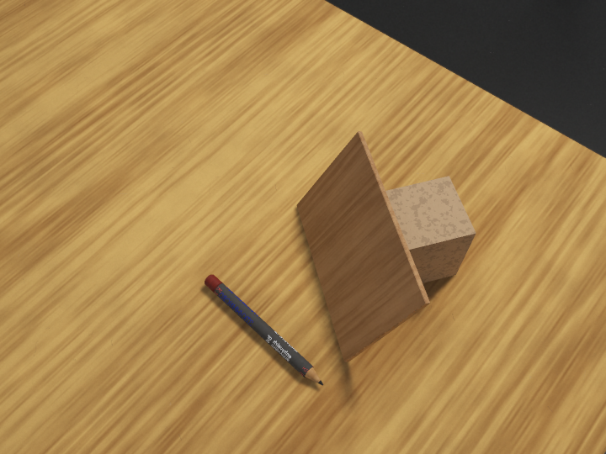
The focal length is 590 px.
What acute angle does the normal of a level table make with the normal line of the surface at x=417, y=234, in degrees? 0 deg
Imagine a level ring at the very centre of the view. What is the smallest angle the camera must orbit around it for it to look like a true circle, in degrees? 30 deg
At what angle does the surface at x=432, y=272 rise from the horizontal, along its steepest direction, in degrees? 90 deg
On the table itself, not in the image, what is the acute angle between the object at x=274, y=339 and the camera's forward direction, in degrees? 44 deg
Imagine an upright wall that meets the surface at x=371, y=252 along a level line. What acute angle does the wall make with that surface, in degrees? 31 deg
